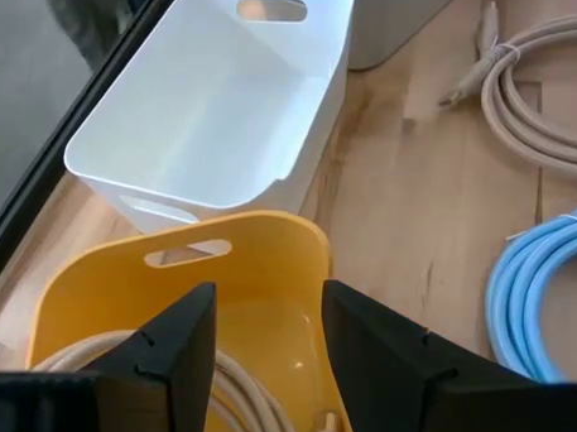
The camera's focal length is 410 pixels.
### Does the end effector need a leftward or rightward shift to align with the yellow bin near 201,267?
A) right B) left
B

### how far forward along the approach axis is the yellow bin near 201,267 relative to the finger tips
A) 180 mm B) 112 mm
B

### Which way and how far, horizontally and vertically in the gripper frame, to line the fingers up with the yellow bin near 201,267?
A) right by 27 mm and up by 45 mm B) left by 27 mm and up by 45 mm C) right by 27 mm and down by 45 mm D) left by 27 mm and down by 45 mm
D

